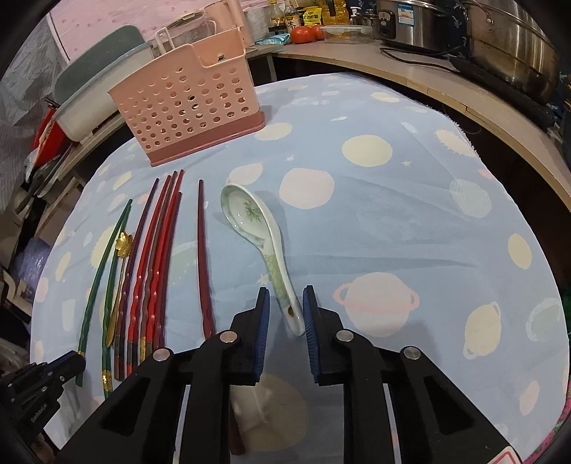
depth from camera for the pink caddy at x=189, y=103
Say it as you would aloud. twenty-one centimetres
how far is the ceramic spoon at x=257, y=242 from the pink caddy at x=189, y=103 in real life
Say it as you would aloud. twenty centimetres
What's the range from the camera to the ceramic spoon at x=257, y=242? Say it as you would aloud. sixteen centimetres
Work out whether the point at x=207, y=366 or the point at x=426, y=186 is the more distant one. the point at x=426, y=186
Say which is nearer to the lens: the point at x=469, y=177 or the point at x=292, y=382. the point at x=292, y=382
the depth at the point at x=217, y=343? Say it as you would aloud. seven centimetres
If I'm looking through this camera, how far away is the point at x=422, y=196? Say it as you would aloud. sixteen centimetres
